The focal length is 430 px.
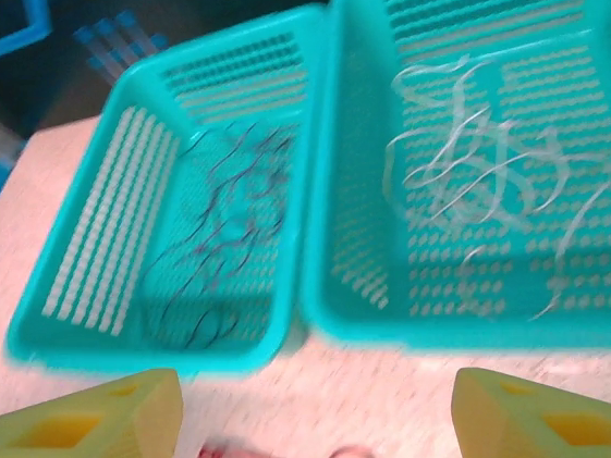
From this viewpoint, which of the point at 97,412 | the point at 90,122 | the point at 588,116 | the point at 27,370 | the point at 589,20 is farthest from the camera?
the point at 90,122

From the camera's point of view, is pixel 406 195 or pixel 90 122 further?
pixel 90 122

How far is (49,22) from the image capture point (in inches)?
21.57

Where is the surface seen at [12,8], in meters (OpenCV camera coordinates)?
(-0.368, -0.278, 0.536)

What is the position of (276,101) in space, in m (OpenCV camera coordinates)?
(-0.034, -0.147, 0.494)

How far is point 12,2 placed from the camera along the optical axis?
0.529 metres

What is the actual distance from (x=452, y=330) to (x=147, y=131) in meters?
0.427

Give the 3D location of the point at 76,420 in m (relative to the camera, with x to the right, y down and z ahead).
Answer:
(-0.039, 0.033, 0.072)

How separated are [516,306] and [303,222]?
0.166m

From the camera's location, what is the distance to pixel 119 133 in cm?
47.3

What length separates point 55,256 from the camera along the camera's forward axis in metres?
0.390

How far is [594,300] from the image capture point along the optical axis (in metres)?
0.286

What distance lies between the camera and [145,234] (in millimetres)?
474

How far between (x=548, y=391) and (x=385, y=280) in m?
0.268

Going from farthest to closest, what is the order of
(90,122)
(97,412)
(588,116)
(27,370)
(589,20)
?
(90,122) → (27,370) → (589,20) → (588,116) → (97,412)

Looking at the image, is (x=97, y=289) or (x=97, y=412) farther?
(x=97, y=289)

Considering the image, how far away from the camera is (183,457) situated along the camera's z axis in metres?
0.353

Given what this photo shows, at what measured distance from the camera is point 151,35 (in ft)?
1.787

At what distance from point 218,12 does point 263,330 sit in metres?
0.373

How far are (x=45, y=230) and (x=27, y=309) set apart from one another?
27.6cm

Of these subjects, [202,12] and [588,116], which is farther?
[202,12]

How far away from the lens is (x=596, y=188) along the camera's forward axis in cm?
32.0

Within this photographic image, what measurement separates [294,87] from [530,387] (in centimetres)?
44.4
